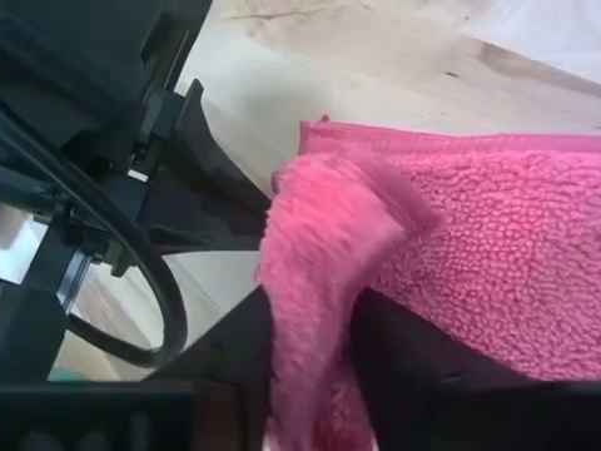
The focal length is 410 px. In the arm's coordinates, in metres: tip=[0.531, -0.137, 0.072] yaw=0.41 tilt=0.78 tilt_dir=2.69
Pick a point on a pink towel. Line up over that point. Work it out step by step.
Pink towel: at (534, 274)
Where the gripper would land: (310, 297)
Gap right in the picture ≈ 0.052 m
Gap up in the picture ≈ 0.008 m
Picture right, in the arm's axes = (cos(yaw), sin(yaw)) = (cos(0.41), sin(0.41)) = (0.917, 0.399)
Picture up, in the arm's axes = (-sin(yaw), cos(yaw)) = (-0.399, 0.917)
Move = gap right × picture right + gap up × picture up = 0.052 × (0.917, 0.399) + 0.008 × (-0.399, 0.917) = (0.044, 0.028) m
New position = tip + move = (0.531, -0.137) + (0.044, 0.028) = (0.575, -0.109) m
Length of the move = √(0.044² + 0.028²) = 0.052 m
Lined up before moving (within 0.02 m)? 0.052 ≥ 0.02, so no
